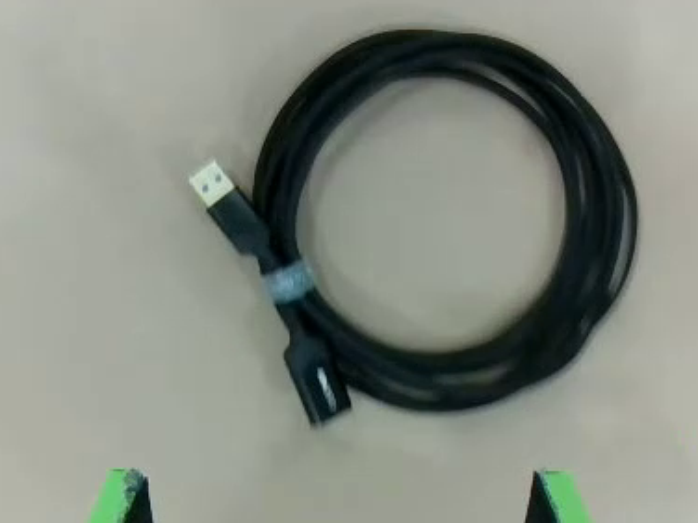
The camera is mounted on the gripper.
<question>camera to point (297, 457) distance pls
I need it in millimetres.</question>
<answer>263 mm</answer>
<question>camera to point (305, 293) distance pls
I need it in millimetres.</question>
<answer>240 mm</answer>
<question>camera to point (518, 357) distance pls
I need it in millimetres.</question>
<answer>266 mm</answer>
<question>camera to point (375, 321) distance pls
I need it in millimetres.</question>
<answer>262 mm</answer>
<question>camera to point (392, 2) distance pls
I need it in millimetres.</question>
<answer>252 mm</answer>
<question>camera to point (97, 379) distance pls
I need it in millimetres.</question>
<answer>246 mm</answer>
